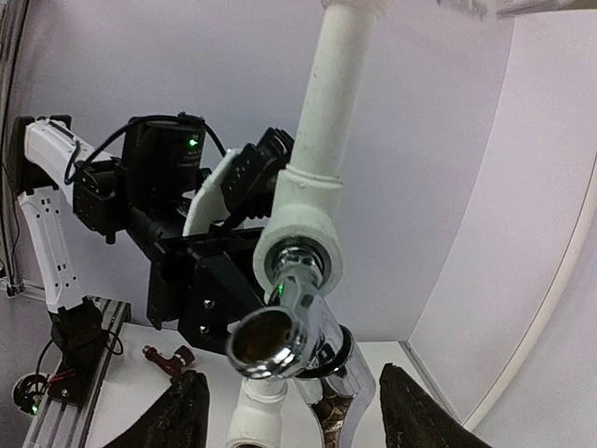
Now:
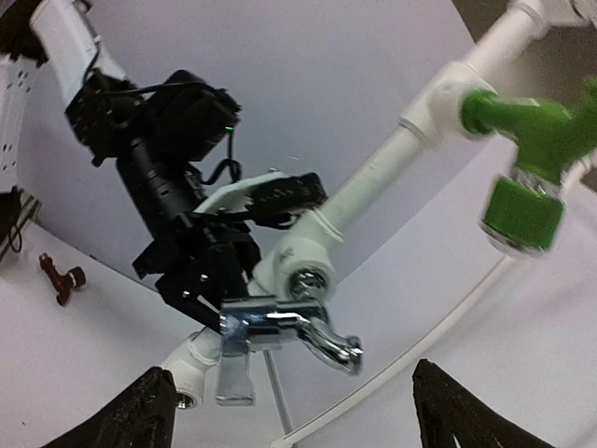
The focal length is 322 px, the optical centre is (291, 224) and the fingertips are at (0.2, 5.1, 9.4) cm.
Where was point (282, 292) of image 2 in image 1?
[268, 284]
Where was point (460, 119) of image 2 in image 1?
out of view
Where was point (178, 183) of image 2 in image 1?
[171, 219]
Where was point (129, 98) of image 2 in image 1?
[110, 171]
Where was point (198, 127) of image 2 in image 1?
[157, 157]
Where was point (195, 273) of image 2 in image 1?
[198, 301]
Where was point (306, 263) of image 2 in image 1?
[274, 235]
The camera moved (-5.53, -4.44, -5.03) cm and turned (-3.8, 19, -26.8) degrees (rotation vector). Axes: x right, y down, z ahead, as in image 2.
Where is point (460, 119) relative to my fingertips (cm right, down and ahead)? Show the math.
Same point in image 1: out of view, so can't triangulate
Estimated depth ≈ 15.7 cm
Right of the camera ≈ 9.4 cm
Down from the camera ≈ -5.9 cm
From the fingertips = (right, down, depth) − fingertips = (9.4, -5.9, 15.7) − (0.2, 5.1, 9.4) = (9.2, -11.0, 6.3) cm
Between the fingers? no
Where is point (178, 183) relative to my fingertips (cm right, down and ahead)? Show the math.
Same point in image 1: (171, 219)
Lens distortion: small
Without the rotation = (171, 219) rotated by (3.8, -19, 26.8) degrees = (54, 101)
Disparity in x = 54 − 178 = -124 px
Pixels from centre = 54 − 291 = -237 px
Depth = (focal length × move right − pixels from centre × move ahead) ÷ disparity = (322 × (-5.53) − (-237) × (-5.03)) ÷ (-124) = (-1780.66 − 1192.11) ÷ (-124) = -2972.77 ÷ (-124) = 24.0 cm
Right of the camera ≈ -8.9 cm
Down from the camera ≈ -3.2 cm
From the fingertips = (right, down, depth) − fingertips = (-8.9, -3.2, 24.0) − (0.2, 5.1, 9.4) = (-9.1, -8.3, 14.6) cm
Between the fingers? no
